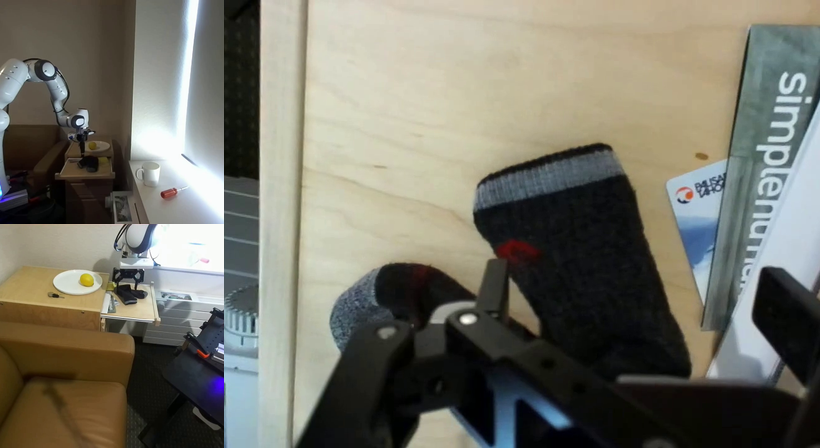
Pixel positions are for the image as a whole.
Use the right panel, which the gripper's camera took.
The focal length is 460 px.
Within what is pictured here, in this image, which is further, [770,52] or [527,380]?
[770,52]

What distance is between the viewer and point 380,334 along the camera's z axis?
107 millimetres

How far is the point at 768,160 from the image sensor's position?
8.49 inches

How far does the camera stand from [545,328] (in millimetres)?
212

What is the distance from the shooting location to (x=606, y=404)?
0.079m

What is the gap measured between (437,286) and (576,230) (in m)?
0.078

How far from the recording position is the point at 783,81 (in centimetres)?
20.3

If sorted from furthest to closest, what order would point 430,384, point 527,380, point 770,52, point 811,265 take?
point 811,265, point 770,52, point 430,384, point 527,380

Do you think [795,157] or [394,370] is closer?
[394,370]

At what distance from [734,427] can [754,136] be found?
169 millimetres

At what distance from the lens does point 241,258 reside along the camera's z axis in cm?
55.9

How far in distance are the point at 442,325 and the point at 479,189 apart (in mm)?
108

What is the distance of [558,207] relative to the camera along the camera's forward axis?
20.4cm

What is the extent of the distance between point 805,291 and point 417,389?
0.114 metres

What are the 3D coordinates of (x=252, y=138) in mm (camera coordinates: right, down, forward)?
(-541, -172, 960)

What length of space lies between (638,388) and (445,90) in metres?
0.167

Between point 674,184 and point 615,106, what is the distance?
50 millimetres

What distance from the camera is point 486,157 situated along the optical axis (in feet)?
0.741

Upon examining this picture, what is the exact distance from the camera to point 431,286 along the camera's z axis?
0.230m

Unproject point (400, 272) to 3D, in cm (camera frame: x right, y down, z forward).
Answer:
(-6.0, 2.4, 22.9)

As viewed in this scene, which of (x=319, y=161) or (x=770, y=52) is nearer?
(x=770, y=52)

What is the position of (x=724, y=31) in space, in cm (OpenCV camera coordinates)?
(9.1, -8.6, 19.9)

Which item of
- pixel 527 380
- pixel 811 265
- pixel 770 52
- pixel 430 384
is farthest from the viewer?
pixel 811 265
